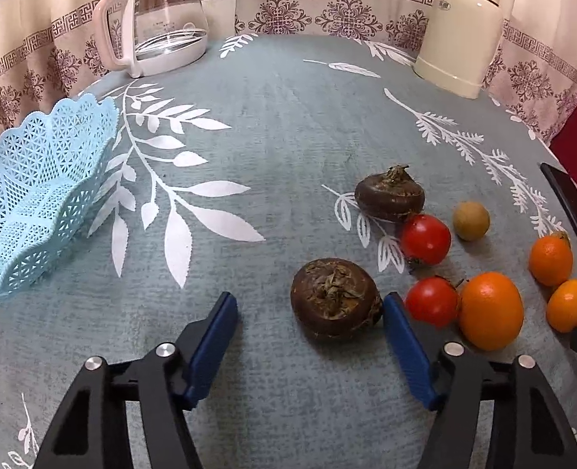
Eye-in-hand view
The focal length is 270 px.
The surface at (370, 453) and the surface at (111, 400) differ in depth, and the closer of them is the surface at (111, 400).
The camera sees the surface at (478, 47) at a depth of 9.9 inches.
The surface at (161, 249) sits 5.6 inches from the camera.
